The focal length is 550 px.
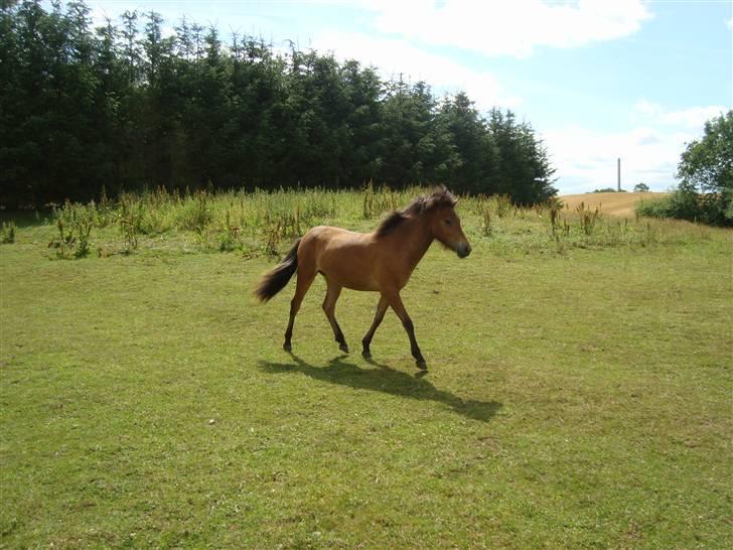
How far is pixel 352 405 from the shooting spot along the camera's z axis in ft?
17.7

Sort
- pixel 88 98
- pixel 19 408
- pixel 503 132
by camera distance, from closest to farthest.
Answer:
pixel 19 408
pixel 88 98
pixel 503 132

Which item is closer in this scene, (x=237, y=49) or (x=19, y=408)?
(x=19, y=408)

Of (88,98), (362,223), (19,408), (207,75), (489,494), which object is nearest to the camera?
(489,494)

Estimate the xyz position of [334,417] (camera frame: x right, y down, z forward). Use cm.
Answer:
(-29, 131, 510)

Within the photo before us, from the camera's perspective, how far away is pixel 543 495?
3.92m

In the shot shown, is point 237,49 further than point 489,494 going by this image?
Yes

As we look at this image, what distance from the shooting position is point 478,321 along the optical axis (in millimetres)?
8617

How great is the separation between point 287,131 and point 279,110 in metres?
1.22

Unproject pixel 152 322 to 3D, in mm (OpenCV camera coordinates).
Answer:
(-3256, 728, 8406)

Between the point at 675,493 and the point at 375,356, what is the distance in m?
3.79

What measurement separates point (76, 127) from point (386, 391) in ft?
72.0

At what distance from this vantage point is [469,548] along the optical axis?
338 centimetres

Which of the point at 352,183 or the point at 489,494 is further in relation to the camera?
the point at 352,183

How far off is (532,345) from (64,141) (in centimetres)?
2123

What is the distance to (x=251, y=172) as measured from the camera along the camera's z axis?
27.4 meters

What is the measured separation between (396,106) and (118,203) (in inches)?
787

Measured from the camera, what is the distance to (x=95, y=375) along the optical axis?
614cm

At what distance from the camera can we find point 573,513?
3.73 meters

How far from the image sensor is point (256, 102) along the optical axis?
27516mm

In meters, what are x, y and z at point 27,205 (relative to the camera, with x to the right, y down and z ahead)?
(-14.08, -2.87, 22.95)

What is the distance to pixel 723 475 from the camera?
4242mm

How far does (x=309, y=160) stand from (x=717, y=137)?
92.0 feet
